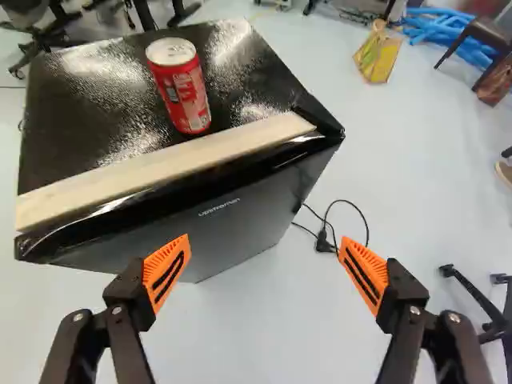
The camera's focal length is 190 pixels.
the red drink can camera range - 233 millimeters
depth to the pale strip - 271 millimeters
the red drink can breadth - 58 millimeters
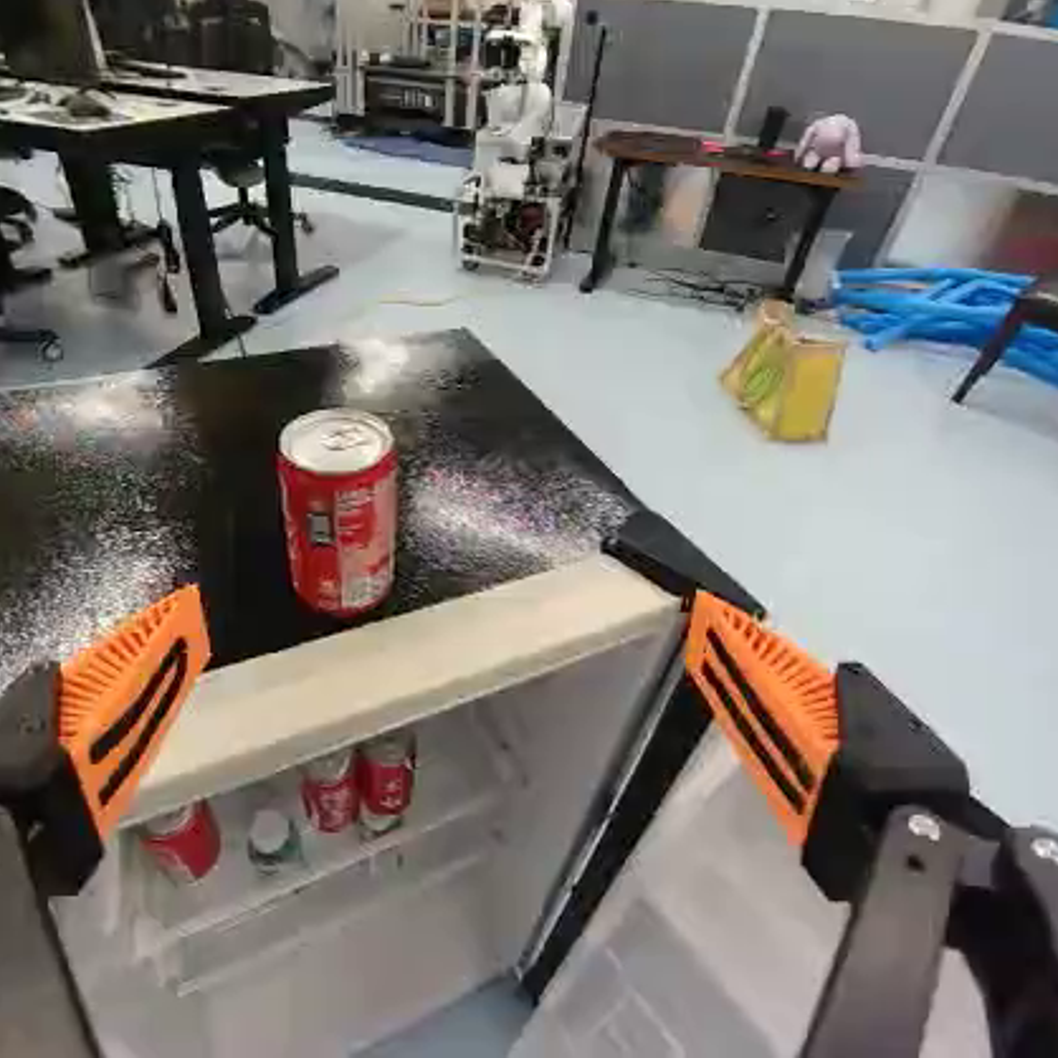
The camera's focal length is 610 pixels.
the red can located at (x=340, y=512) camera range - 290 millimeters
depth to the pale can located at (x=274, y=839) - 592 millimeters
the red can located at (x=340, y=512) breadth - 56 millimeters
